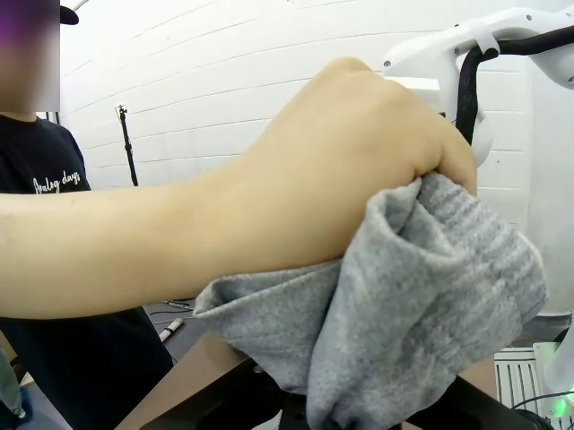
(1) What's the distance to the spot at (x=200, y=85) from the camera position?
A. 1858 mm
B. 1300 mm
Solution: A.
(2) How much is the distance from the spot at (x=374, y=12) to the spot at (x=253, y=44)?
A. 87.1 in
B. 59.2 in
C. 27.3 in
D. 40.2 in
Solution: C.
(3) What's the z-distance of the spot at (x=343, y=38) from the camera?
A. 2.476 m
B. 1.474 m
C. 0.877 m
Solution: B.
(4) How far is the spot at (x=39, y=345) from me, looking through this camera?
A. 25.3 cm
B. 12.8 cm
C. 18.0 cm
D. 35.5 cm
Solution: D.
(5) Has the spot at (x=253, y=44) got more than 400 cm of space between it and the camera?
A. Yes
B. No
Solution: B.
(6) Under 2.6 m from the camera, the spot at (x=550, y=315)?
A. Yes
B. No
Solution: A.
